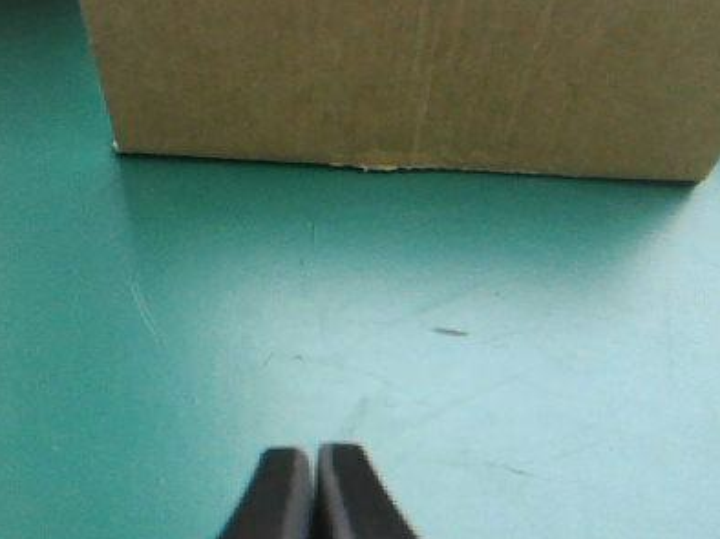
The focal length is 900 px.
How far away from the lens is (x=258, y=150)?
0.851 ft

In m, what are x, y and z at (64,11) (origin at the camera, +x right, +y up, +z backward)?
(-0.094, 0.082, -0.284)

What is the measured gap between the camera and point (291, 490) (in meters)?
0.101

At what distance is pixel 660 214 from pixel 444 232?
0.203 ft

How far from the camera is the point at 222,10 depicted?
213 millimetres

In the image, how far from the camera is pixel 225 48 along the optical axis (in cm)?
22.4

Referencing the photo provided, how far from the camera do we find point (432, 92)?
237 millimetres

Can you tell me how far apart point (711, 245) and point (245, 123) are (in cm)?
13.5

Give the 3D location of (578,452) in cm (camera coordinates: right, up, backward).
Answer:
(5.5, -4.7, -23.5)

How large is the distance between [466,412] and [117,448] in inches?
3.55

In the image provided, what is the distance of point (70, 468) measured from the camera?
0.225 meters

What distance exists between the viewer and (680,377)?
24.5 cm

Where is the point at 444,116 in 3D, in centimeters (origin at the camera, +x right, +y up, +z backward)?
(2.3, 4.1, -24.6)

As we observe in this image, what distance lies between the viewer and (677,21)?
0.216 meters

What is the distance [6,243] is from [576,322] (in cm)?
15.9

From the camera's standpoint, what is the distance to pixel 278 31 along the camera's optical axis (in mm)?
219

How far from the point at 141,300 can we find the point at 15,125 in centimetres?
7.0

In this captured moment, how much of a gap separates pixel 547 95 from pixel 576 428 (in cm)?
8.6
